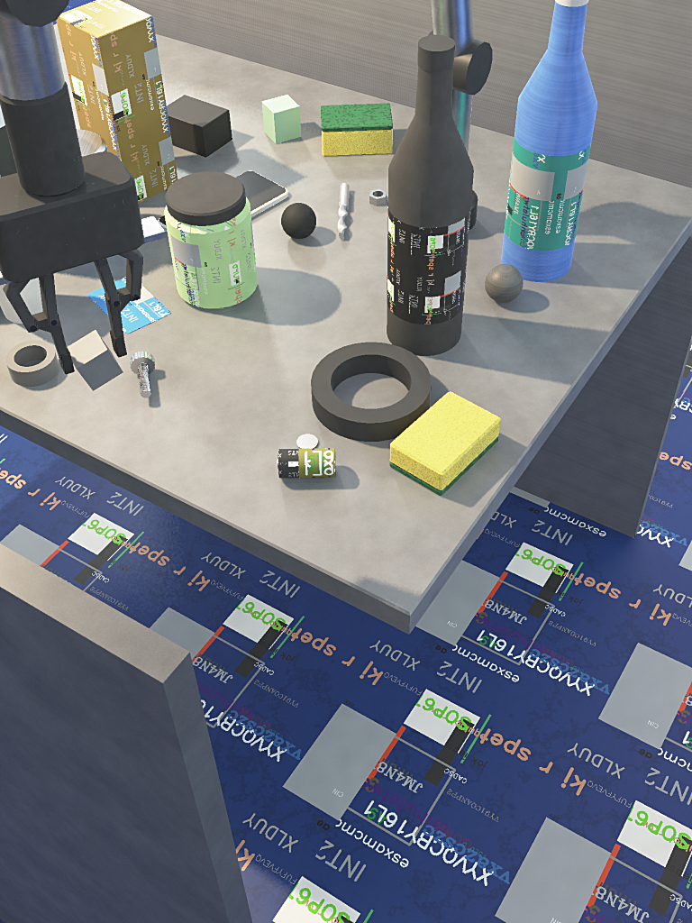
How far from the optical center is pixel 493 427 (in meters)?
0.93

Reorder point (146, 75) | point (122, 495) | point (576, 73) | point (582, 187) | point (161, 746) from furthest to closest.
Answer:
point (122, 495) → point (146, 75) → point (582, 187) → point (576, 73) → point (161, 746)

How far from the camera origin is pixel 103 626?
50.3 centimetres

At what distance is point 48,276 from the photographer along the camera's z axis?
72.2 cm

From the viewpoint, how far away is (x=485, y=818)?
144.9 cm

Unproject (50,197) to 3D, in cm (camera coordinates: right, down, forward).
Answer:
(-19.1, -17.1, 67.5)

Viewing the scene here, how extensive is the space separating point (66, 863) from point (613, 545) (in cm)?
114.9

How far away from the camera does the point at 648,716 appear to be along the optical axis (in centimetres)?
155.3

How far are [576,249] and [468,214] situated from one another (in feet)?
0.85

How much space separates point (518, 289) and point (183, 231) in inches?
13.56

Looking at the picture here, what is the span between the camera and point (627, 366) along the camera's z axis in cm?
155.9

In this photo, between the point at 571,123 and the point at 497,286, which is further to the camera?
the point at 497,286

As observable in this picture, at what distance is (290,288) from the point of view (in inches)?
44.00

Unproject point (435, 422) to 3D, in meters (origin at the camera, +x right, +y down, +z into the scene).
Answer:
(0.080, -0.035, 0.931)

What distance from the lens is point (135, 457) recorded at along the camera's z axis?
94.9 cm

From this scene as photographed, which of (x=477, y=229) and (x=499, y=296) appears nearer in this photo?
(x=499, y=296)

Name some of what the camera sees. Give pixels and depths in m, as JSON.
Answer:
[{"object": "bolt", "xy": [142, 369], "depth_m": 1.009}]

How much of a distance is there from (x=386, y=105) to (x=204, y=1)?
438 mm
